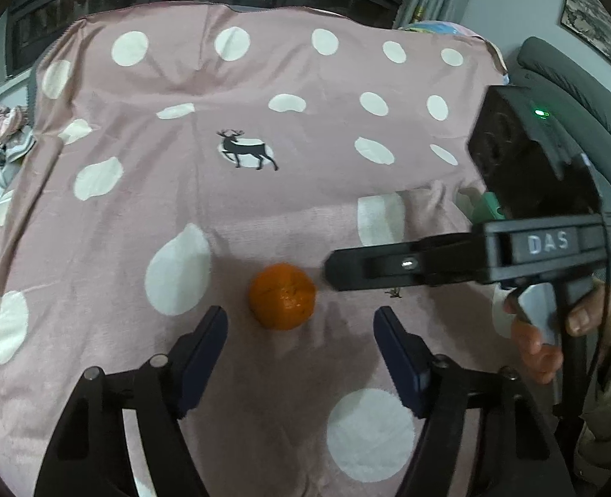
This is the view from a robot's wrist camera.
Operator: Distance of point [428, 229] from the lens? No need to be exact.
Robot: 26 centimeters or so.
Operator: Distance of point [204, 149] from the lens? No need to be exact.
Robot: 27 centimeters or so.
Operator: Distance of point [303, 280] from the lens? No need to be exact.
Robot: 16 centimeters or so.
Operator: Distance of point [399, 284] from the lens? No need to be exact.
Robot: 10 centimeters or so.
